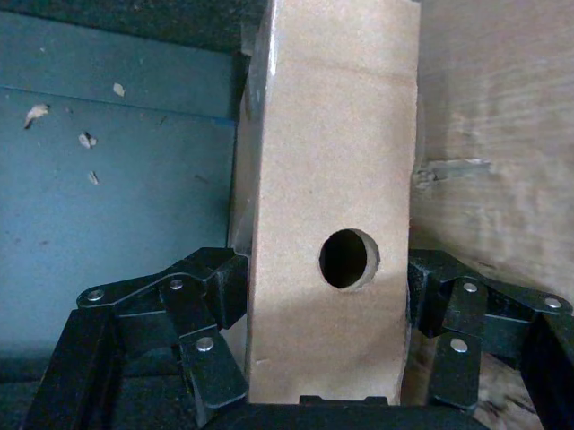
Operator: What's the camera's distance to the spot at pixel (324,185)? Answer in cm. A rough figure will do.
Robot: 12 centimeters
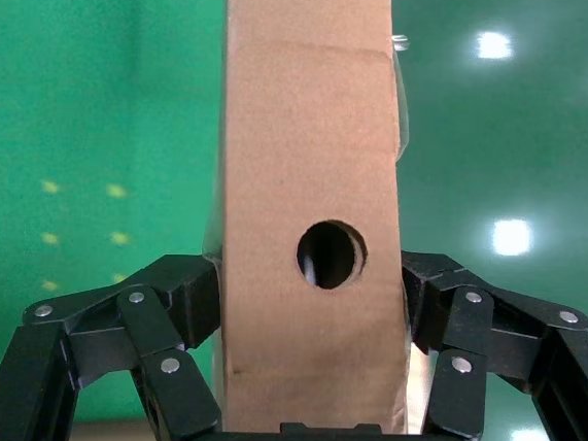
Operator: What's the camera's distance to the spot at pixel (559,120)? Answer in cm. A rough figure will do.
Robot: 71 centimeters
